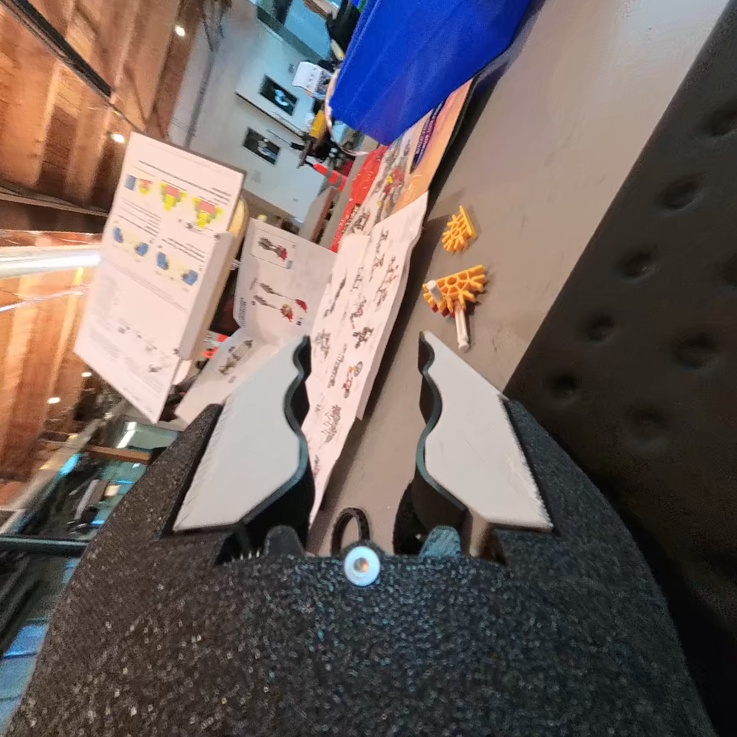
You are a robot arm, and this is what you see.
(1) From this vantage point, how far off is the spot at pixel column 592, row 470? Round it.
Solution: 9 cm
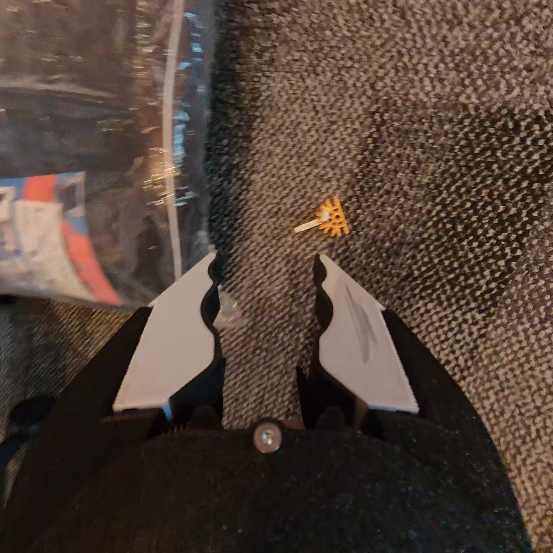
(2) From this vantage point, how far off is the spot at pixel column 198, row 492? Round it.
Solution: 4 cm
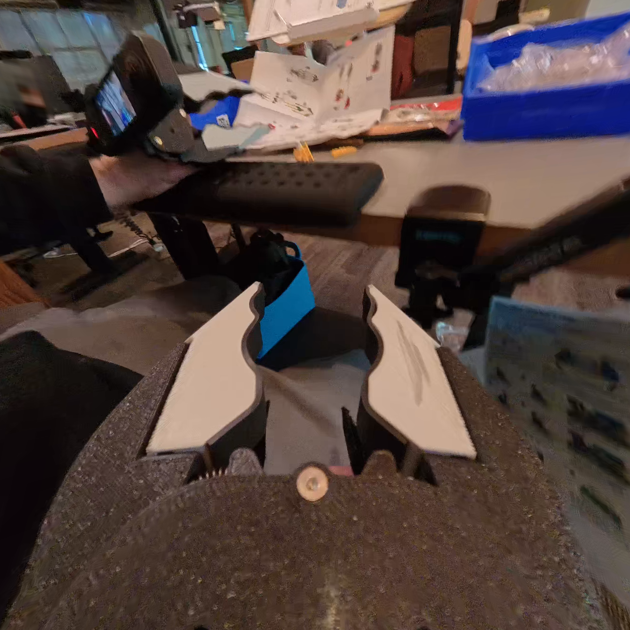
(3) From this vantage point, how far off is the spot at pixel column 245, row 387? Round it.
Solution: 8 cm
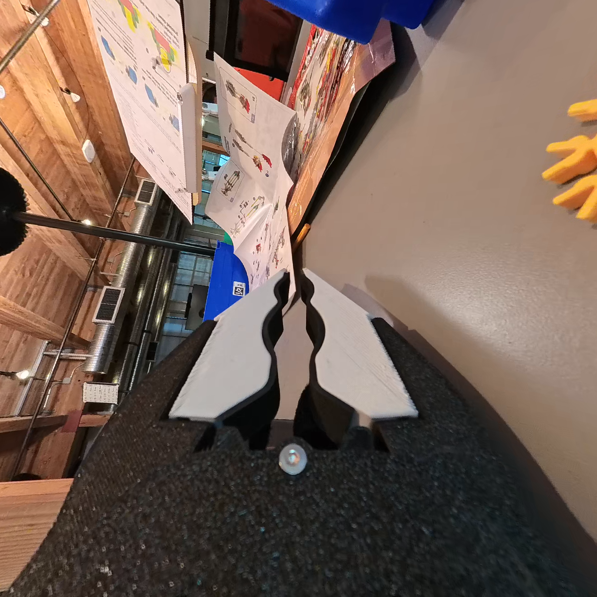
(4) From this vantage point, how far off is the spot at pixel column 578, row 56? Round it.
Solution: 6 cm
